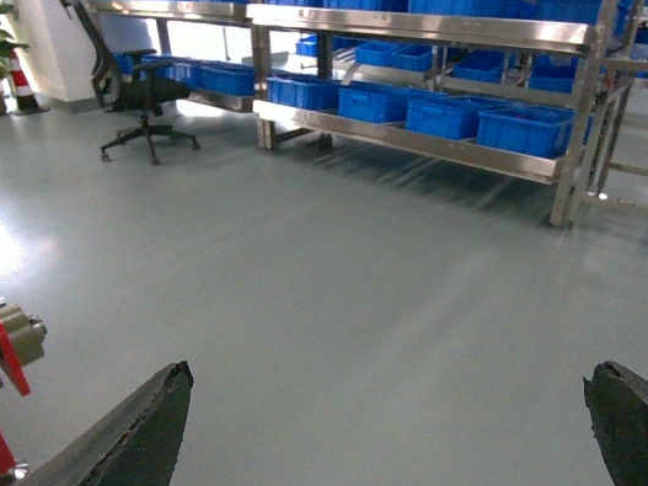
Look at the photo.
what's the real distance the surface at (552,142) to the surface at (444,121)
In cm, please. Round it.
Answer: Approx. 53 centimeters
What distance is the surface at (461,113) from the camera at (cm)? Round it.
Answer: Approx. 240 centimeters
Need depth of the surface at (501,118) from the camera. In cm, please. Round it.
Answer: Approx. 225 centimeters
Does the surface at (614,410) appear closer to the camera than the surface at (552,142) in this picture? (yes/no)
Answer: Yes
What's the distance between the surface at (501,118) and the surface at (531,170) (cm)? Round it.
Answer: Approx. 28 centimeters
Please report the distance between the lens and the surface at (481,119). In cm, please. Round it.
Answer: Approx. 231 centimeters
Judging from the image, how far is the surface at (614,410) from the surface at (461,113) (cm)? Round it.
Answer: Approx. 248 centimeters
